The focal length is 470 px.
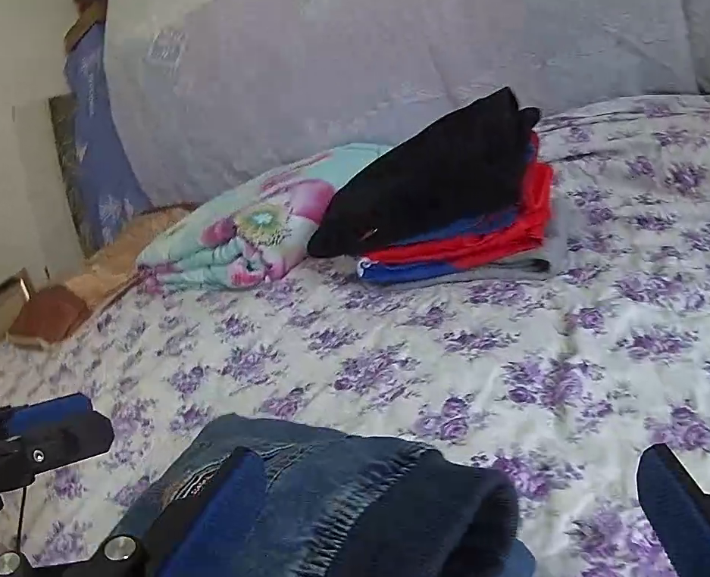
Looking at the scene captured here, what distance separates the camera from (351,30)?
0.87 metres

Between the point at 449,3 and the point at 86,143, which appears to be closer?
the point at 449,3

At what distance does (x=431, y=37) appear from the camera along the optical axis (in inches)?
31.59

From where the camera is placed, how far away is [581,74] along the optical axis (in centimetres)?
65.4

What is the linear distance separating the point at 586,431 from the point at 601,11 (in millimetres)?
681

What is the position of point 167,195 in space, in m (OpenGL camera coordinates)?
(-0.587, 0.286, -1.347)

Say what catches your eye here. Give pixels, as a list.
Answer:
- jeans (367, 569)

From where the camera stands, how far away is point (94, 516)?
32.7 centimetres

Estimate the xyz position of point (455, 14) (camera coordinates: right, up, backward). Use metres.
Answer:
(0.160, 0.519, -0.754)

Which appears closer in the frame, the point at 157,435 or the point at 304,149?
the point at 157,435

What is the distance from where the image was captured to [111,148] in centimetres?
150.6

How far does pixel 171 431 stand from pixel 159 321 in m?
0.31

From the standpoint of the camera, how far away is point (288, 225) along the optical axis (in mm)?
701

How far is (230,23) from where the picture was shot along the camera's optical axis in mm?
982

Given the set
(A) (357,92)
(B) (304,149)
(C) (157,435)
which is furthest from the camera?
(B) (304,149)

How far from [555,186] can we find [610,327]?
15.08 inches

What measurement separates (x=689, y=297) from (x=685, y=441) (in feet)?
0.61

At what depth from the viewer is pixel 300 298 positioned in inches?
24.52
